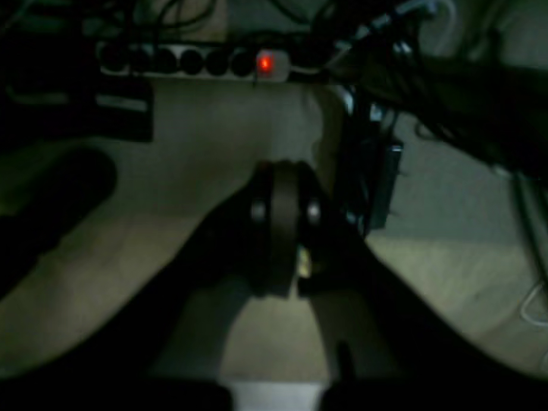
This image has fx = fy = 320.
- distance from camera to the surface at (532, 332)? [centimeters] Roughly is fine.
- About 37 centimeters
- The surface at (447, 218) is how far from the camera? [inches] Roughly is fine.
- About 12 inches
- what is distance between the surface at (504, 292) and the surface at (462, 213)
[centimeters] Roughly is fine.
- About 12 centimeters
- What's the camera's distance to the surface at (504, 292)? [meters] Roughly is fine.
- About 0.34 meters
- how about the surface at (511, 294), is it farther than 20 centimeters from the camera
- Yes
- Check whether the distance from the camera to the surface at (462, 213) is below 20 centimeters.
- No
